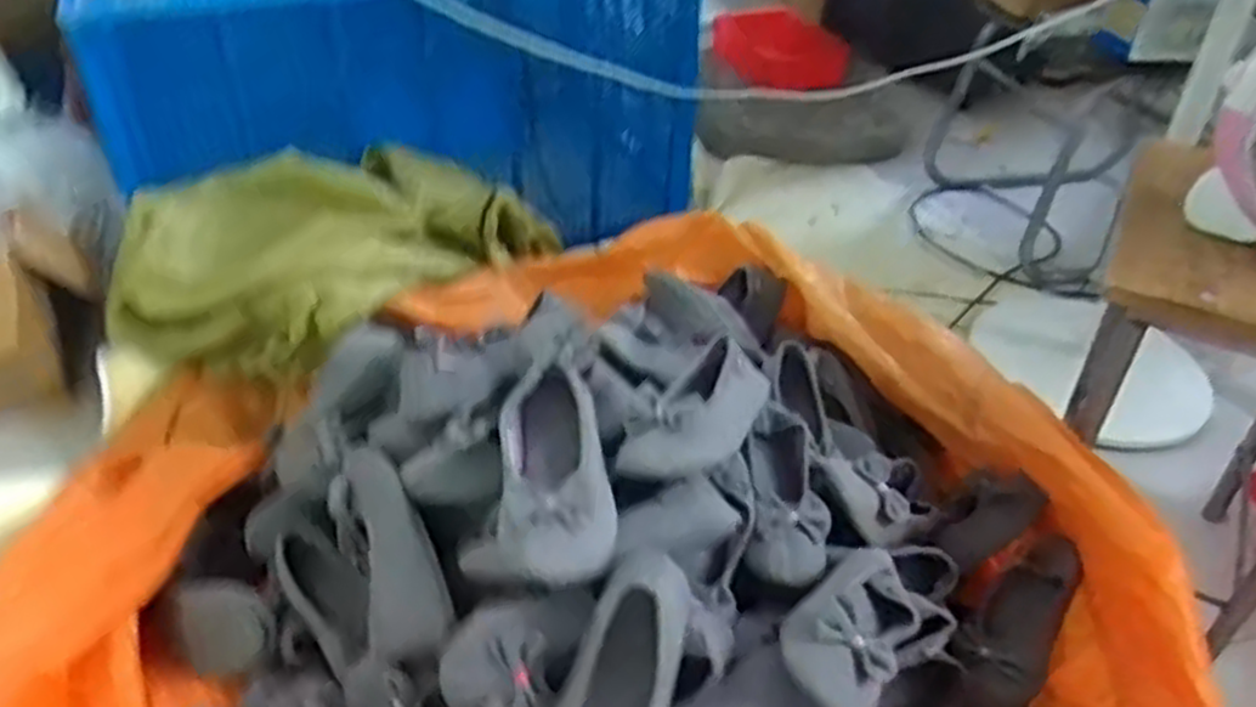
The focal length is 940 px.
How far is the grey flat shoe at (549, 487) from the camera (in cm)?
82.0
